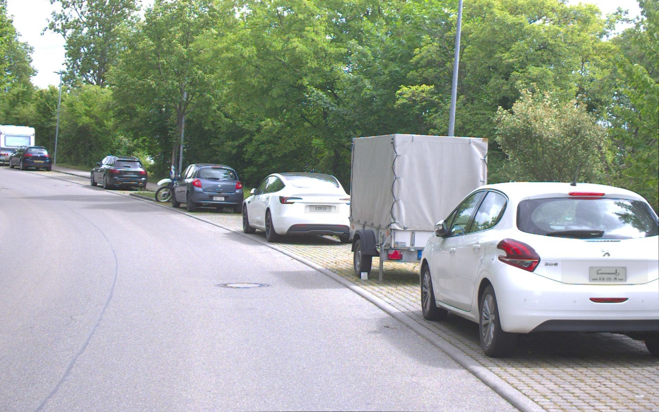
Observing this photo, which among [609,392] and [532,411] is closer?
[532,411]

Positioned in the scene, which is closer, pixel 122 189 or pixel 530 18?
pixel 530 18

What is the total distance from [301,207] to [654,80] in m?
7.28

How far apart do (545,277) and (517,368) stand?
0.77 m

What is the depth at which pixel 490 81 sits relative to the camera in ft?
90.4

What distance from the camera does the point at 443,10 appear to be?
98.6ft

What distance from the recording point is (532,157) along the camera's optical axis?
933 inches

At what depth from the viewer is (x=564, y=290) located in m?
9.27

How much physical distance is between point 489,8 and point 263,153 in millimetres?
22834

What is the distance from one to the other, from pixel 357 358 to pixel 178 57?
3434cm

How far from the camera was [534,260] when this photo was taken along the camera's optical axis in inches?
374

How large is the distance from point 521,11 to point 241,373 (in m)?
19.4

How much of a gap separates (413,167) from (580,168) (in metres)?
7.02

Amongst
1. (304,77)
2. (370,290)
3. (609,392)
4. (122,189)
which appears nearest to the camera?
(609,392)

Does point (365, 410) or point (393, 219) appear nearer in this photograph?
point (365, 410)

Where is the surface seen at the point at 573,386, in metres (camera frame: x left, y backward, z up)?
(-1.81, -8.67, -1.35)

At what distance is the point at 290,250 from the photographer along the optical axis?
22079 millimetres

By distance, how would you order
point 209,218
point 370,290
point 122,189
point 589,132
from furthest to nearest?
point 122,189
point 209,218
point 589,132
point 370,290

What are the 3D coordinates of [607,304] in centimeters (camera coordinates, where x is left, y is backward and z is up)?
(-218, -913, -79)

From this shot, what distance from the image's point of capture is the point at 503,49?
2636 cm

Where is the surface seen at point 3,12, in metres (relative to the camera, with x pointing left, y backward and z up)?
(10.49, -38.05, 6.07)

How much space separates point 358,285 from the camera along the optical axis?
52.6 ft

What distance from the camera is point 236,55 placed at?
3661cm
